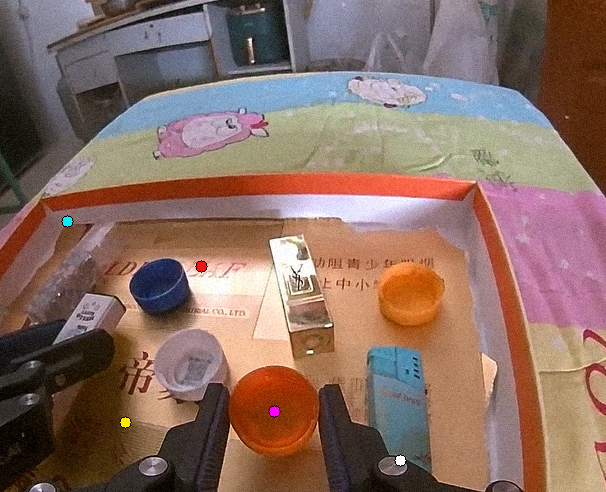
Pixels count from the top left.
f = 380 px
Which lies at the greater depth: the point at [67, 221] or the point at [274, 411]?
point at [67, 221]
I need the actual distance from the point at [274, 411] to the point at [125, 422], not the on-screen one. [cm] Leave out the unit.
7.4
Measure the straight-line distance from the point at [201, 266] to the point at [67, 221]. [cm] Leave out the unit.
13.5
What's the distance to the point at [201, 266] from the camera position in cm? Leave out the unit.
20.4
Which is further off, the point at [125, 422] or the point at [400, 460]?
point at [125, 422]
